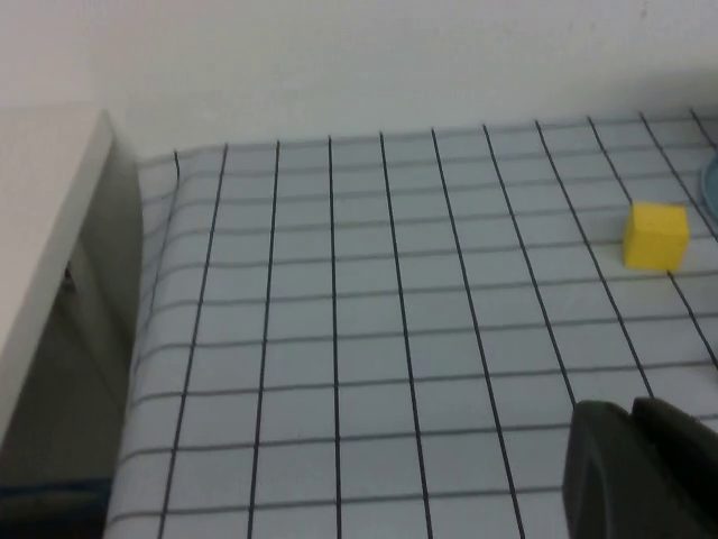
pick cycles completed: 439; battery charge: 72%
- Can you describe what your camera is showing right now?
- I see a white surface with a grid of dark lines, a yellow block towards the right, a pale wall behind, a white ledge on the left and a dark object in the lower right corner.
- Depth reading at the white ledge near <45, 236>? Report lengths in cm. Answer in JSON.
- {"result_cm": 53.1}
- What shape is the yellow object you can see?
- Roughly a cube
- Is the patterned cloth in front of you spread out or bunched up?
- Spread out
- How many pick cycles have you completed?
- 439 pick cycles
